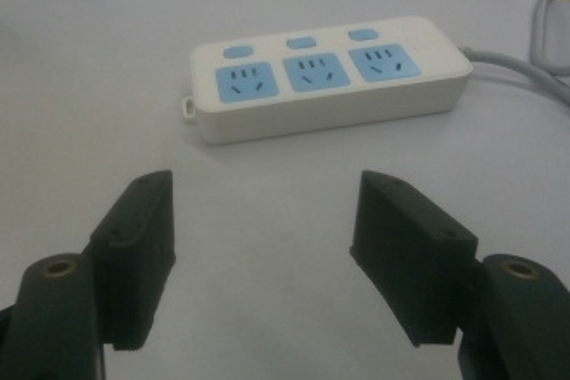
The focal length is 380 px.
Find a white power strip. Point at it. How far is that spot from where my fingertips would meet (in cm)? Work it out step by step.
Where the fingertips would meet: at (262, 194), depth ≈ 11.2 cm
White power strip: at (303, 82), depth ≈ 21.9 cm
Ahead = object depth − fingertip depth = 21.9 − 11.2 = 10.7 cm
Right of the fingertips ≈ 3.2 cm
Down from the fingertips ≈ -5.9 cm
Straight-line distance = √(ahead² + right² + down²) = √(10.7² + 3.2² + (-5.9)²) = 12.6 cm
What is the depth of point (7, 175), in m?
0.230
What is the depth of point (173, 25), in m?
0.329
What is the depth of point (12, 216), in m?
0.210
